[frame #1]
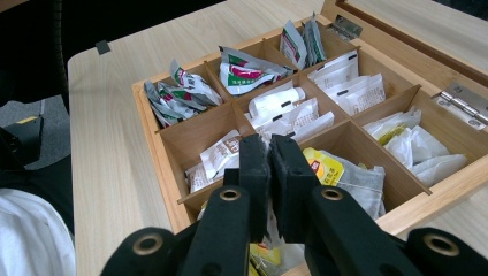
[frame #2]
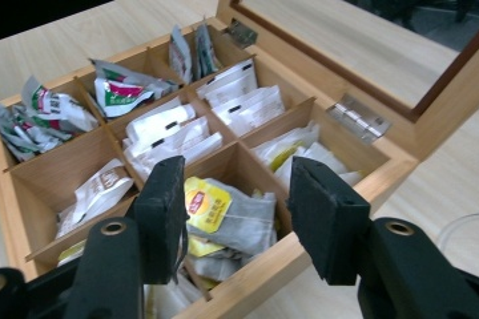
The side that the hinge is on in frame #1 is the right.
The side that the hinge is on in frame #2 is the right.
